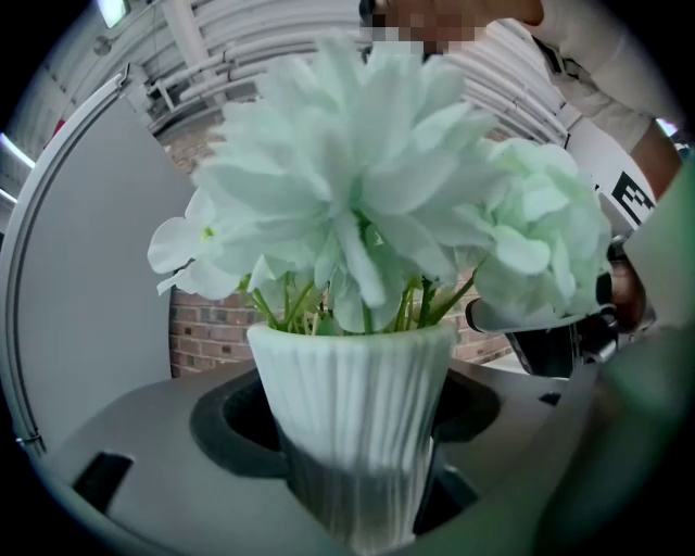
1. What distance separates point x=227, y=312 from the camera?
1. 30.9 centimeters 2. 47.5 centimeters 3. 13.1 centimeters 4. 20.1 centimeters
2
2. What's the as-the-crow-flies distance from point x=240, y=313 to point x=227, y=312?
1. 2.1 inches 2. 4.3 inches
1
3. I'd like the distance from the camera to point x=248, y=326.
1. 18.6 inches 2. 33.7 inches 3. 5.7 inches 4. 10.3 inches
1
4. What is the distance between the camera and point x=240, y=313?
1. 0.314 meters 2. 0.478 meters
2
